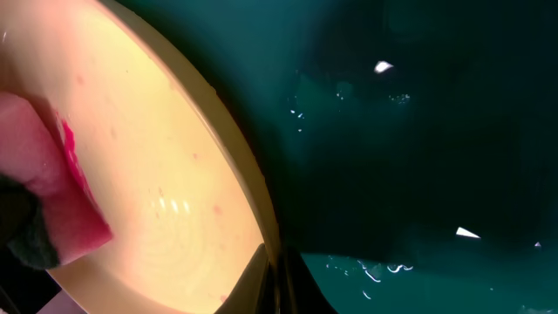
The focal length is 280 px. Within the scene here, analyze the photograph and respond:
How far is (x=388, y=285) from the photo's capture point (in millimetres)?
94

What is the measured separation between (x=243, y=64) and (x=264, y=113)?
0.053ft

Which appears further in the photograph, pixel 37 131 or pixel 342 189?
pixel 37 131

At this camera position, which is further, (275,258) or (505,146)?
(275,258)

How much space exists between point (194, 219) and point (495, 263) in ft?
0.349

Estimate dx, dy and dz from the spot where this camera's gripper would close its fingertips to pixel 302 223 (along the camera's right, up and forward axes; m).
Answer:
(0.009, 0.011, 0.004)

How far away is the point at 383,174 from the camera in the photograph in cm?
8.0

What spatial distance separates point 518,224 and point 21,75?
0.206 meters

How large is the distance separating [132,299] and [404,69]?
0.199m

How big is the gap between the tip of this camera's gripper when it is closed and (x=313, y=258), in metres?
0.017

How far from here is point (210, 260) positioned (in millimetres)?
131

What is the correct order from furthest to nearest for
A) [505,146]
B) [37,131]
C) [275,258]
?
[37,131]
[275,258]
[505,146]

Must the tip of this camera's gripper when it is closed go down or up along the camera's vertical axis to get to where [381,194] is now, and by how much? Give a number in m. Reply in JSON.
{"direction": "up", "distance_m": 0.023}

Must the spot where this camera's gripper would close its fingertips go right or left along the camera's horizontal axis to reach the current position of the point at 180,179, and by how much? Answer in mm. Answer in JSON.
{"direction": "left", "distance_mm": 40}

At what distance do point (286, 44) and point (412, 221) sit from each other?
62 millimetres

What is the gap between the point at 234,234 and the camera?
11.5 centimetres

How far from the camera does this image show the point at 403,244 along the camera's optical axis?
0.282 feet

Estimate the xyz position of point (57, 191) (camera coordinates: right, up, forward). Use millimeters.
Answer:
(-118, -19, 151)

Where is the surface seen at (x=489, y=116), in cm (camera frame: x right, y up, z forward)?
(4.8, 0.9, 6.4)

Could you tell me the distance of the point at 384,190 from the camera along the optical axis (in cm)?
8.2

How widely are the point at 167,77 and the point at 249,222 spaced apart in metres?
0.059

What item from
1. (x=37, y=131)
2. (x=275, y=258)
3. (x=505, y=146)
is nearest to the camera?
(x=505, y=146)

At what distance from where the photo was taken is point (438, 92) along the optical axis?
66mm

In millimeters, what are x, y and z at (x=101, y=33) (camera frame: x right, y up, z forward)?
(-64, 45, 103)

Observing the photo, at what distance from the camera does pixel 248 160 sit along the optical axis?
95 millimetres

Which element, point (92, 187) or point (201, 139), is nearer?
point (201, 139)

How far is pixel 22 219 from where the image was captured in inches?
5.60
